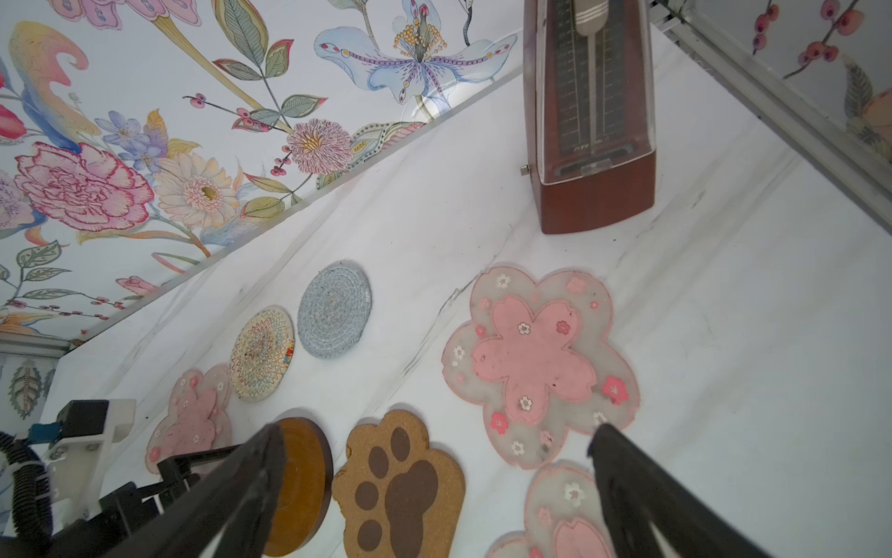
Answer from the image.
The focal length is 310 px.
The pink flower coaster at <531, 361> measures 139 mm across.
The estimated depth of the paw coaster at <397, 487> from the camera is 267 mm.
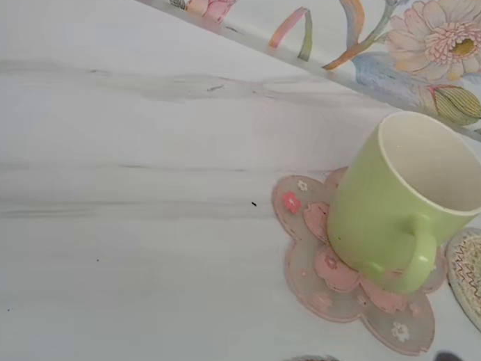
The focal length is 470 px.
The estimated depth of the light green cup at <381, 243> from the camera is 324 mm.
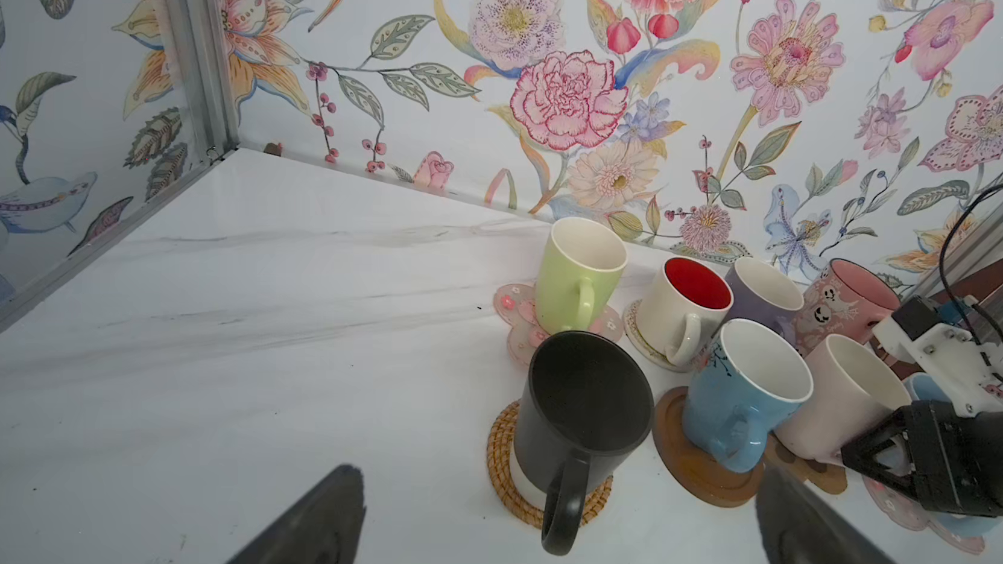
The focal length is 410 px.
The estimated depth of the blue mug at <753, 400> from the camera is 316 mm.
